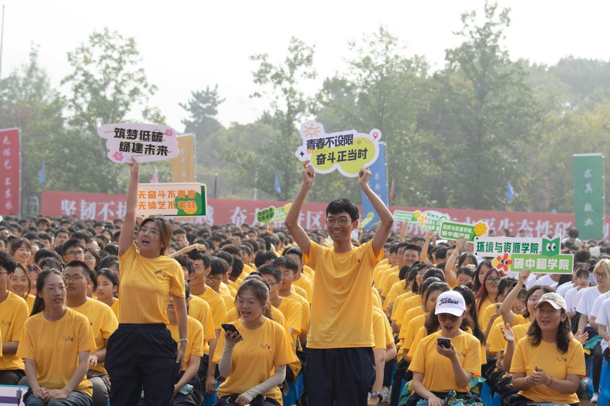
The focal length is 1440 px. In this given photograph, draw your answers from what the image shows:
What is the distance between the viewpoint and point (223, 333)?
1025cm

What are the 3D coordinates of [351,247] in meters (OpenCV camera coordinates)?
(0.28, 0.27, 8.72)

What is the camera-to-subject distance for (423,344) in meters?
10.1

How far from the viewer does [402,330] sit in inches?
496

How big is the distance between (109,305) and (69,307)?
4.42 feet

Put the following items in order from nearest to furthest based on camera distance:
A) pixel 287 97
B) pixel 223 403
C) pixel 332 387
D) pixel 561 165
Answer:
pixel 332 387, pixel 223 403, pixel 287 97, pixel 561 165

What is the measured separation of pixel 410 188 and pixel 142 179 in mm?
11984

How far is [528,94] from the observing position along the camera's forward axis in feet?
216

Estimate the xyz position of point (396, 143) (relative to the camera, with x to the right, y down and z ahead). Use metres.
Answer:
(3.92, -2.54, 61.83)

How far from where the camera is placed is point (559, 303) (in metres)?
10.1

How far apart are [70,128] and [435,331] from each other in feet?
178

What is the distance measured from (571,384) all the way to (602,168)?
2886 cm

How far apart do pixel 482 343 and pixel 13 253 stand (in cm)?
686

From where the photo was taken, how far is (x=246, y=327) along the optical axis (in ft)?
32.9

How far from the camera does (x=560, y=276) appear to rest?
61.1 feet

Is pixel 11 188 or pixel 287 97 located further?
pixel 287 97

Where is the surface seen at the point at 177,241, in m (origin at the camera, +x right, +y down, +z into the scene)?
(-1.84, 0.55, 20.79)

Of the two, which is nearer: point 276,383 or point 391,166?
point 276,383

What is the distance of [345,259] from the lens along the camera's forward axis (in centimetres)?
852

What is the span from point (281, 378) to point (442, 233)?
904cm

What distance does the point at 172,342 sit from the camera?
29.6 ft

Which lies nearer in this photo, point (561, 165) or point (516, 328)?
point (516, 328)

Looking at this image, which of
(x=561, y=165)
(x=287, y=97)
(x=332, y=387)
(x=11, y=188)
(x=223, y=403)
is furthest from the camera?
(x=561, y=165)
